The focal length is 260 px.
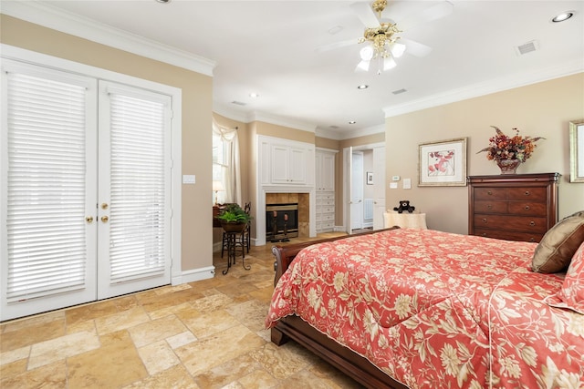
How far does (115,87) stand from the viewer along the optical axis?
2795 millimetres

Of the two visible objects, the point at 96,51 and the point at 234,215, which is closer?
the point at 96,51

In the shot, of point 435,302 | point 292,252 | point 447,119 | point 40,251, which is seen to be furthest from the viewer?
point 447,119

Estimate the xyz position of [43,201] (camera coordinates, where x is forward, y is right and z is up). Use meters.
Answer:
(2.45, -2.33, -0.07)

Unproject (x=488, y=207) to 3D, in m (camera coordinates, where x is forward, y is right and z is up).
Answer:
(3.43, 2.58, -0.17)

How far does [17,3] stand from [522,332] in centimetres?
412

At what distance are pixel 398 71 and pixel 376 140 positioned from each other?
323 centimetres

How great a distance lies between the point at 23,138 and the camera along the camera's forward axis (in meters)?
2.36

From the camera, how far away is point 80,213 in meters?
2.63

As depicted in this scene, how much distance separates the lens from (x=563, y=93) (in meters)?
3.36

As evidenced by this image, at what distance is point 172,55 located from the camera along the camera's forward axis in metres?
3.13

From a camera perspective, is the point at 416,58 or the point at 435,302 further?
the point at 416,58

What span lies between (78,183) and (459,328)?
328cm

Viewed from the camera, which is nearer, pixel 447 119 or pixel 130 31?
pixel 130 31

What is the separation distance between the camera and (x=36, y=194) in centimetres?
242

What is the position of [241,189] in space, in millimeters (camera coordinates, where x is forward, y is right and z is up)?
(5590, -1083, 98)

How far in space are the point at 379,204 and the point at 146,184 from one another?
534 cm

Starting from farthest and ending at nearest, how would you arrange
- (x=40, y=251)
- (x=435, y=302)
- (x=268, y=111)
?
(x=268, y=111)
(x=40, y=251)
(x=435, y=302)

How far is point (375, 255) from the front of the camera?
1657mm

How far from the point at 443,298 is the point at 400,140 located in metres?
4.39

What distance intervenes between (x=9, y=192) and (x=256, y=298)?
247 cm

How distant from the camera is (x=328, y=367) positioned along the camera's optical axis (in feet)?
5.65

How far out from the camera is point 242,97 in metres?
4.65
